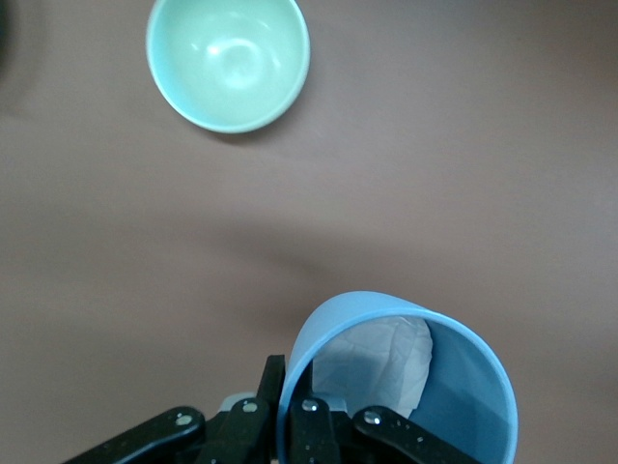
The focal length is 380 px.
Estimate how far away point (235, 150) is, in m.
0.378
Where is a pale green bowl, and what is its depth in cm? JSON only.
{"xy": [228, 60], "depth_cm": 35.5}
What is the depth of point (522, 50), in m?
0.370
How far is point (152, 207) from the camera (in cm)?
38.5
